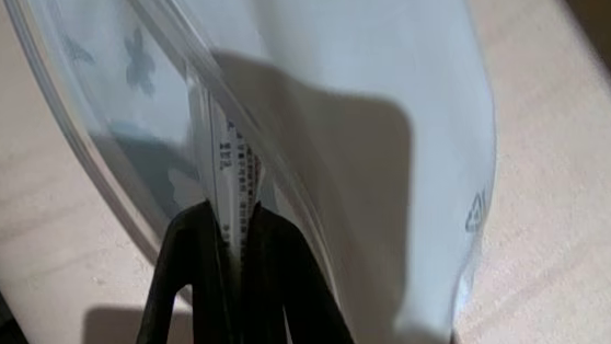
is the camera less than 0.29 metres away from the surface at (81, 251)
yes
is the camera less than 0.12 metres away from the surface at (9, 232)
no
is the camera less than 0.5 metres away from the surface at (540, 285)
yes
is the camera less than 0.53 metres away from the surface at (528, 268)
yes
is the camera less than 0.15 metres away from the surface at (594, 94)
no
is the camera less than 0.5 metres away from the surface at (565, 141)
yes
